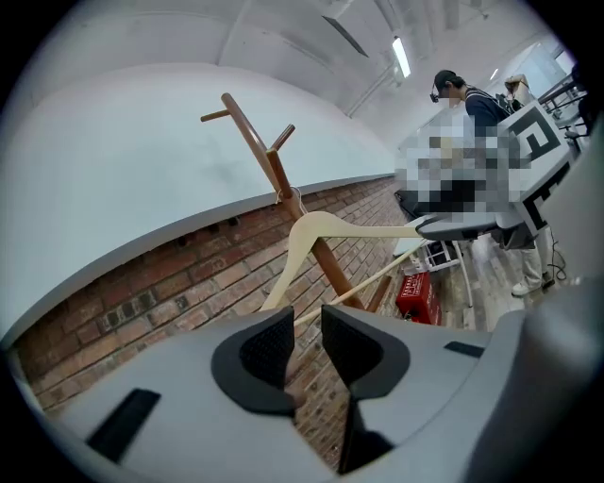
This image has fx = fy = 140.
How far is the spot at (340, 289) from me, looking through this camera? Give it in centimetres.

24.5

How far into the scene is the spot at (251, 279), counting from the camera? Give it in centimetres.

45.8

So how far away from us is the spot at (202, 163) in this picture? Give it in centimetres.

36.0

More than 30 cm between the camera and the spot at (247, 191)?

Yes.

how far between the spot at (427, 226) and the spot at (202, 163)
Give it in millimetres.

561

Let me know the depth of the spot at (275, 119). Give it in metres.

0.693

